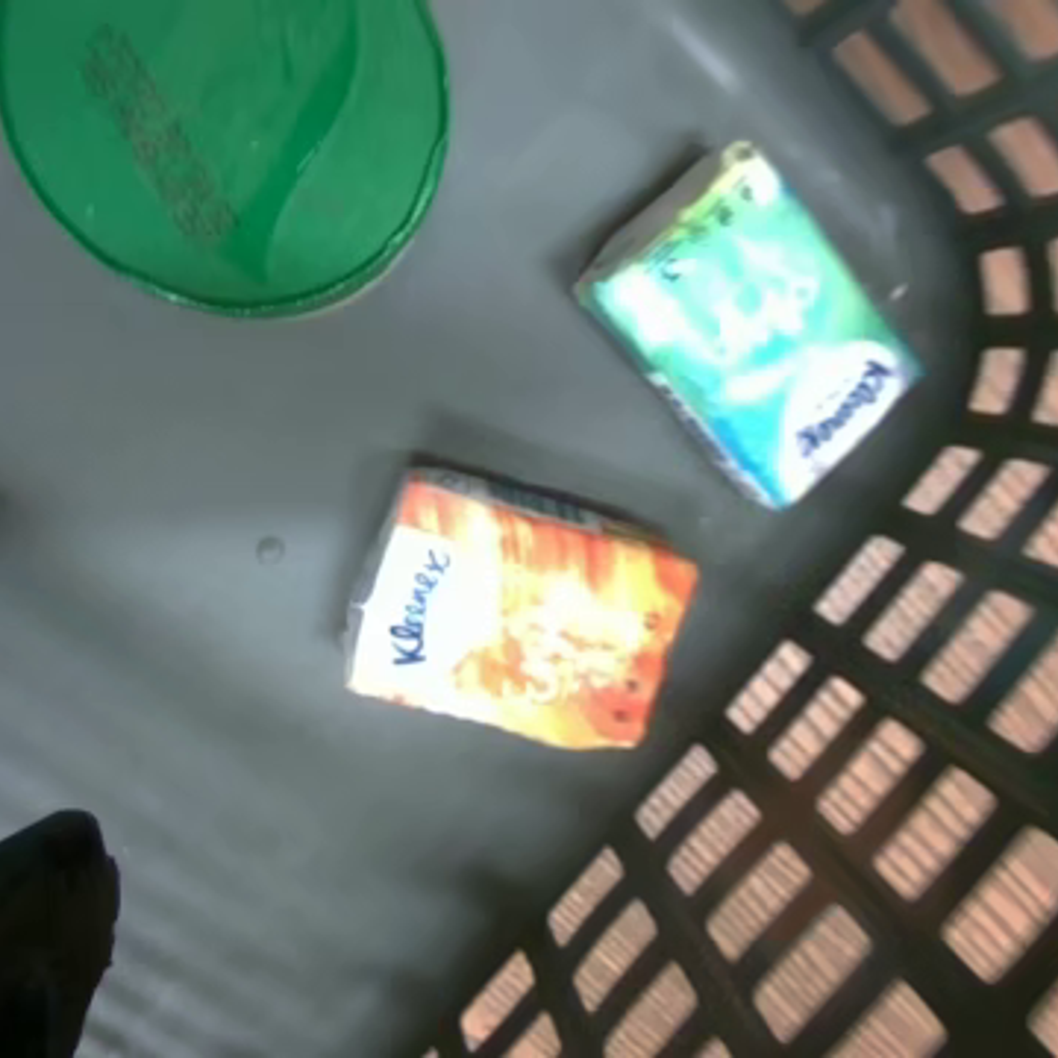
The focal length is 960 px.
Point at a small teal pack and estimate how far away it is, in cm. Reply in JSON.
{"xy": [718, 283], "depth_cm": 21.7}
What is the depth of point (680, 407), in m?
0.23
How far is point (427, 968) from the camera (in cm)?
26.6
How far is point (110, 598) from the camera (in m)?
0.23
